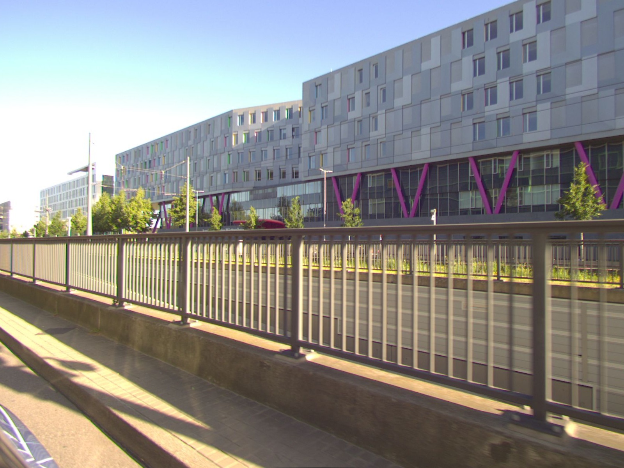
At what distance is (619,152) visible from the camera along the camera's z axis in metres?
37.2

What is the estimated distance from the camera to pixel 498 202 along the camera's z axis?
4348cm

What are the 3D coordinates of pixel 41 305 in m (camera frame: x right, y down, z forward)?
(-5.27, 1.36, 7.72)

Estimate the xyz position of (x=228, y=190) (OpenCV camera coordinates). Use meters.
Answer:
(-16.87, -8.48, 79.27)

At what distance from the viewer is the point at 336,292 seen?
12.9 metres

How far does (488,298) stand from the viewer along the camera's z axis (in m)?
9.52

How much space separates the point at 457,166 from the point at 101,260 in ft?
156

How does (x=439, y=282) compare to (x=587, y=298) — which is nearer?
(x=587, y=298)

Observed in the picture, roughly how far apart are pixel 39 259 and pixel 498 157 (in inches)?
1814

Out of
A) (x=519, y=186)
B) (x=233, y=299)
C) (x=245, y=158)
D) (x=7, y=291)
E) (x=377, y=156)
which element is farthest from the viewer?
(x=245, y=158)

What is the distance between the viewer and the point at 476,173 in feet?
149

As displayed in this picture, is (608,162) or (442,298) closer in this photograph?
(442,298)

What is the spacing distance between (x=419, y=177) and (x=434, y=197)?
3478 mm

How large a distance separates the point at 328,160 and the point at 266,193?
663 inches

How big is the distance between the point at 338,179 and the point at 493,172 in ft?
75.1

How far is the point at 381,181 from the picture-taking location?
2381 inches

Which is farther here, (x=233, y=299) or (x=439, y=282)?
(x=233, y=299)

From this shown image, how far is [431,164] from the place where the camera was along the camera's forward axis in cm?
4984

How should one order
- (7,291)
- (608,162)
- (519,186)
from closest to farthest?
(7,291) < (608,162) < (519,186)

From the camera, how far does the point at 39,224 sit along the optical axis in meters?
77.8

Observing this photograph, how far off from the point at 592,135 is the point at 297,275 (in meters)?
37.9

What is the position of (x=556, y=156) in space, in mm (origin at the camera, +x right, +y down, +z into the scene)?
(26633, -8220, 41591)

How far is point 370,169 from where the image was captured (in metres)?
55.3
